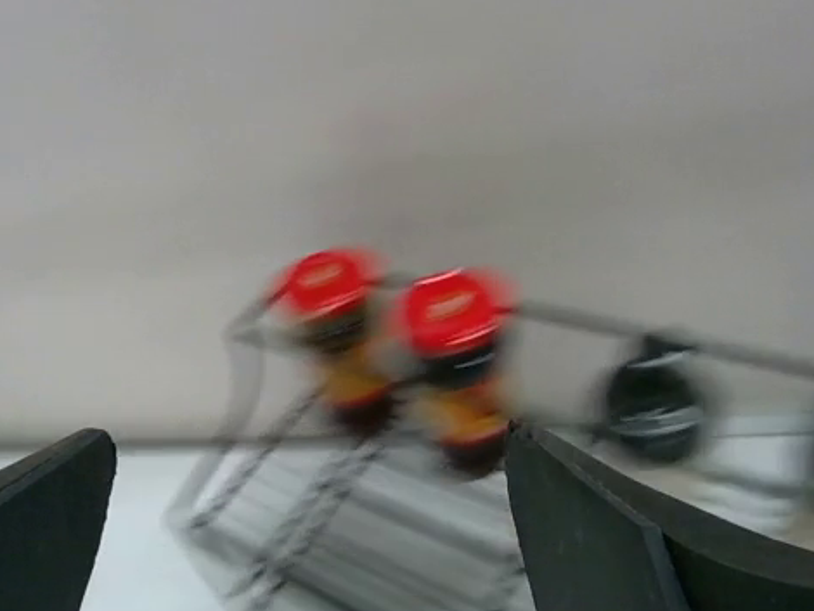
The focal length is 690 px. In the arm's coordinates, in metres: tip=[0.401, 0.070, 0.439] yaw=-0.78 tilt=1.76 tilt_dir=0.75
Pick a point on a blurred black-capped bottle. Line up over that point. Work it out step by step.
Blurred black-capped bottle: pixel (655, 404)
Where the gripper would land: below the image
Gap right in the image ≈ 0.124 m
Gap up in the image ≈ 0.134 m
Image right, in the arm's axes = (cos(yaw), sin(yaw)) = (cos(-0.78), sin(-0.78)) = (0.711, -0.703)
Image up, in the arm's axes = (-sin(yaw), cos(yaw)) = (0.703, 0.711)
Move = gap right × image right + gap up × image up = 0.124 × (0.711, -0.703) + 0.134 × (0.703, 0.711) = (0.182, 0.008) m
Target = tip + move = (0.401, 0.070) + (0.182, 0.008) = (0.583, 0.078) m
Distance to move = √(0.182² + 0.008²) = 0.182 m
Lined up before the move (within 0.02 m)? 0.182 ≥ 0.02, so no
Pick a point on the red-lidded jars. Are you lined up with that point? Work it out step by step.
Red-lidded jars: pixel (458, 364)
Where the gripper would land: below the image
Gap right in the image ≈ 0.037 m
Gap up in the image ≈ 0.189 m
Image right, in the arm's axes = (cos(yaw), sin(yaw)) = (cos(-0.78), sin(-0.78)) = (0.711, -0.703)
Image up, in the arm's axes = (-sin(yaw), cos(yaw)) = (0.703, 0.711)
Move = gap right × image right + gap up × image up = 0.037 × (0.711, -0.703) + 0.189 × (0.703, 0.711) = (0.159, 0.108) m
Target = tip + move = (0.401, 0.070) + (0.159, 0.108) = (0.560, 0.178) m
Distance to move = √(0.159² + 0.108²) = 0.192 m
Lined up (within 0.02 m)? 0.192 ≥ 0.02, so no
